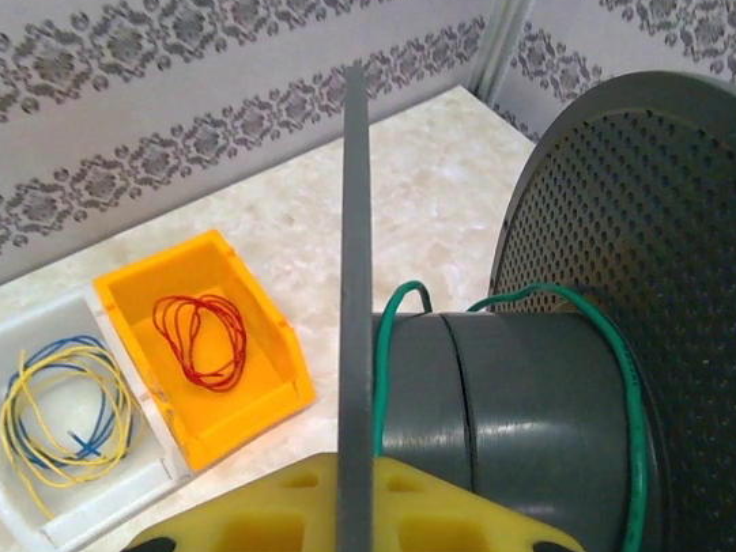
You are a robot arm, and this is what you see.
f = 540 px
Prompt: What depth would a depth sensor at the camera report for the spot at pixel (4, 109)?
Response: About 42.1cm

Prompt: Between the white bin seen at (3, 481) and the glossy orange bin seen at (274, 340), which is further from where the shot was taken?
Response: The glossy orange bin

Prompt: How far is the spot at pixel (41, 237) from where the picture was taken?
Response: About 52.4cm

Prompt: If I'm looking through this camera, how far away is the spot at pixel (6, 469)?
Response: About 37.0cm

Prompt: Which sits in front relative to the camera, the spot at pixel (712, 524) or the spot at pixel (184, 295)?
Response: The spot at pixel (712, 524)

Prompt: Estimate how far from the lens the spot at pixel (471, 382) is.
Response: About 12.0cm

Prompt: Does the spot at pixel (468, 535) lie beyond 4cm of the camera? Write 1 for yes and 0 for no.
Response: 1

Prompt: How far apart, point to point, are the spot at pixel (471, 382) and the glossy orange bin seen at (274, 340)?
Response: About 37.6cm

